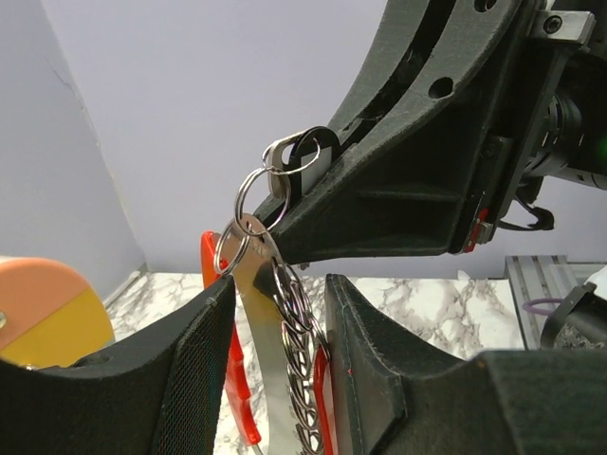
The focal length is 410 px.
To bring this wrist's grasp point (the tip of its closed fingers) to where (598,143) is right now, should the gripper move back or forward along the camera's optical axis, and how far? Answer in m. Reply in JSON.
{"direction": "forward", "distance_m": 0.086}

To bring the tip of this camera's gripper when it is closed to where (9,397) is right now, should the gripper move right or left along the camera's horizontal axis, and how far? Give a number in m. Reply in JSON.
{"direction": "left", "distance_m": 0.018}

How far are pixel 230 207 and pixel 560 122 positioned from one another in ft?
2.136

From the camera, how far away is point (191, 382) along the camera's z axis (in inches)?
3.31

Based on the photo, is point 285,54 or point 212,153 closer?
point 285,54

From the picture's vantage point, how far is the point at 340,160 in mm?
139

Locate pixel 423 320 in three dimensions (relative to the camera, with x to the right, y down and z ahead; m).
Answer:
(0.176, 0.137, 0.601)

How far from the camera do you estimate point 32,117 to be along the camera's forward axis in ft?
2.192

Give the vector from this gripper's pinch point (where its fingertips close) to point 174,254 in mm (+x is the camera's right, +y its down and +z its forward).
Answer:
(-273, 39, 748)

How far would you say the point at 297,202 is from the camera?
0.135 m

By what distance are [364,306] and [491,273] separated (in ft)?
2.247

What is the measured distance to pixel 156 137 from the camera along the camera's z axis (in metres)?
0.769

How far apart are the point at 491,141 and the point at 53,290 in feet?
1.575

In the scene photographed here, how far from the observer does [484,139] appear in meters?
0.154

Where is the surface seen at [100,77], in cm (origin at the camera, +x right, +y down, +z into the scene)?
(-36.8, -27.2, 73.7)

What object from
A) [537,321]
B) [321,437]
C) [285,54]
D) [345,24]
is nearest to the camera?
[321,437]

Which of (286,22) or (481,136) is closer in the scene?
(481,136)

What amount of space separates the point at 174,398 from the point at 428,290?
2.086ft

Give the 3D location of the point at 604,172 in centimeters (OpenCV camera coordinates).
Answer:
(17.3, -3.1, 23.5)

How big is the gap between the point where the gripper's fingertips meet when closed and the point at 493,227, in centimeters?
9.3

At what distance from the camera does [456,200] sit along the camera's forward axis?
16.1 cm

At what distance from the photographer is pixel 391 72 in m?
0.156

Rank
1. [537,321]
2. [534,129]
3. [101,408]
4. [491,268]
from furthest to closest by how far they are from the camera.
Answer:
[491,268], [537,321], [534,129], [101,408]

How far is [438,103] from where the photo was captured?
13.9 cm

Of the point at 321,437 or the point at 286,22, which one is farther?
the point at 286,22

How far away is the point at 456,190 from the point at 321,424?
0.100 meters

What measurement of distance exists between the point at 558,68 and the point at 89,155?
81.2 cm
